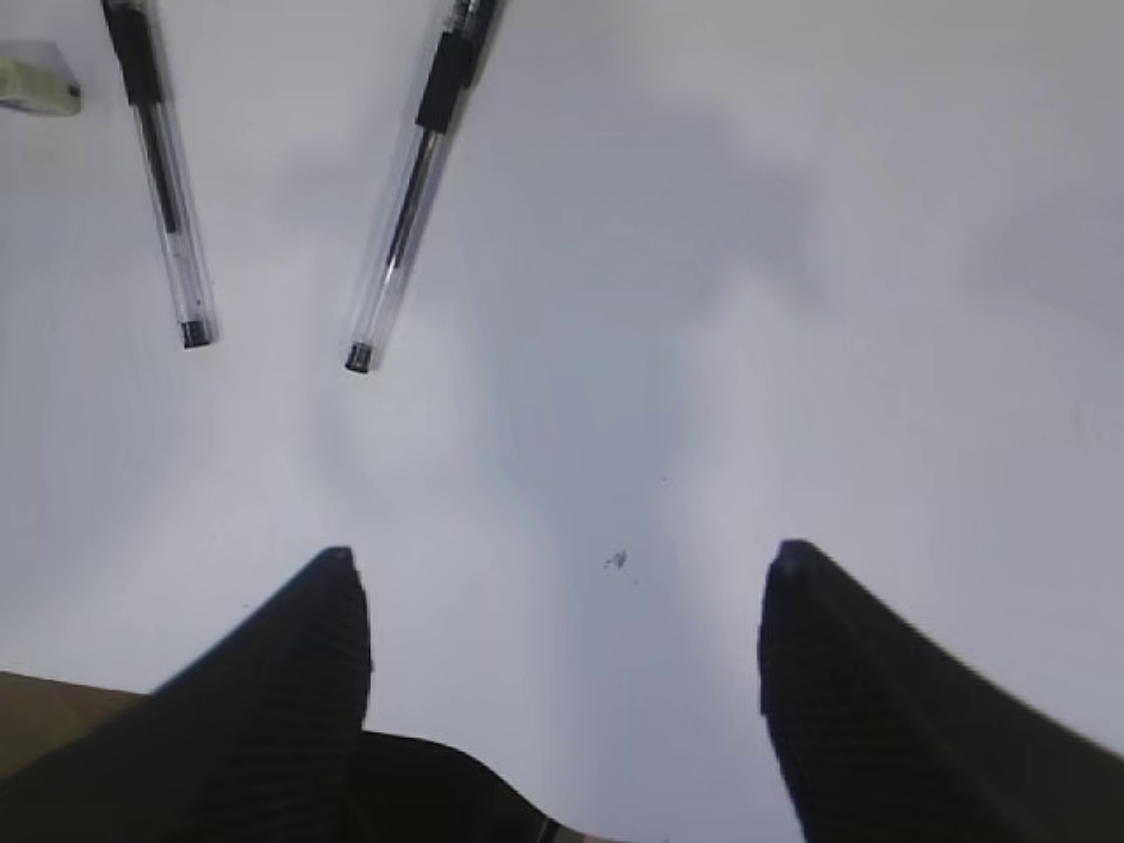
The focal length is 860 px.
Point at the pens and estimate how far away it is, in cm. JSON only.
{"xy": [153, 169], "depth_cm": 29.5}
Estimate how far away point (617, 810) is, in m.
0.295
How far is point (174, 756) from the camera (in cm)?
7.1
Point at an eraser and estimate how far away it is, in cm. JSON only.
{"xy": [36, 83], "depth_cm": 27.8}
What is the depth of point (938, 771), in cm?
6.9
